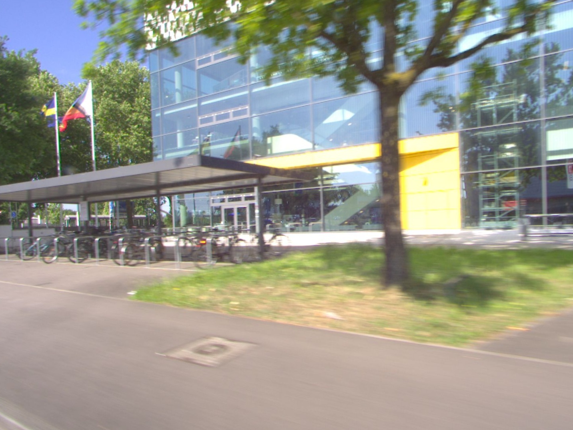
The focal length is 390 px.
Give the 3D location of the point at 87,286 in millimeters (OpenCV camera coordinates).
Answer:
(-4346, 1506, 8914)

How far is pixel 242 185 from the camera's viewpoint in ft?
47.9

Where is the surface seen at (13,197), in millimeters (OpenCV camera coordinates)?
(-11071, -688, 16820)

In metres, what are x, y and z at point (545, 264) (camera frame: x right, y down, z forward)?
(5.69, 1.04, 8.23)

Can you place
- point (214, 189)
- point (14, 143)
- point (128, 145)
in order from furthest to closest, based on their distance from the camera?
point (128, 145) → point (14, 143) → point (214, 189)

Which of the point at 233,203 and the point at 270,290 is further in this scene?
the point at 233,203

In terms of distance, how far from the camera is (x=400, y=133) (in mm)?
6631

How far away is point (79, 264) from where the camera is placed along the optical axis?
13.0m

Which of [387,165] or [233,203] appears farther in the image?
[233,203]

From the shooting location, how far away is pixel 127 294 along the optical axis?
25.5 feet

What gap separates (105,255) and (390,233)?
11.3 metres

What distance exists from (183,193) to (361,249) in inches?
330

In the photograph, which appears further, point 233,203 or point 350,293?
point 233,203

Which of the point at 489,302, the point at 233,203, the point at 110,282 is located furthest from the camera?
the point at 233,203

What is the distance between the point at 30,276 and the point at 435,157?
19255mm

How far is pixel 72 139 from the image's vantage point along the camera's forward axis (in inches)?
1708

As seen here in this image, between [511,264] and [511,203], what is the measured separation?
12589 mm

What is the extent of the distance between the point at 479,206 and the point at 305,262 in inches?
563

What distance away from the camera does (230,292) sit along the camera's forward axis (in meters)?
7.49

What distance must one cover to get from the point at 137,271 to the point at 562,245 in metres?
12.1

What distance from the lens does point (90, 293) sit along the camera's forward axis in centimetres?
794

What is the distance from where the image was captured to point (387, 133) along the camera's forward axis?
21.8ft

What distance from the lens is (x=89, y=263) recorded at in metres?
13.3
